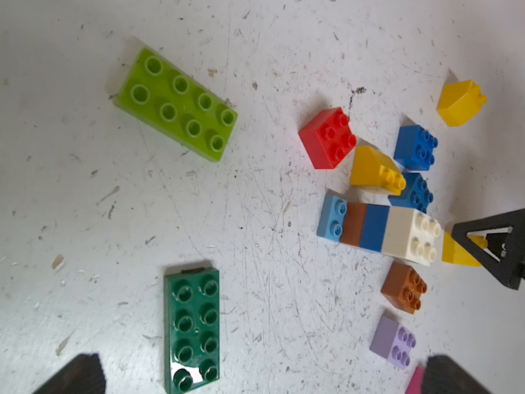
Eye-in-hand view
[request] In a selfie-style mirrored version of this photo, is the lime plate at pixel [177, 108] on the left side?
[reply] no
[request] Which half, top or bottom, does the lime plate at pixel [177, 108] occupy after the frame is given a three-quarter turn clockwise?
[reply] bottom
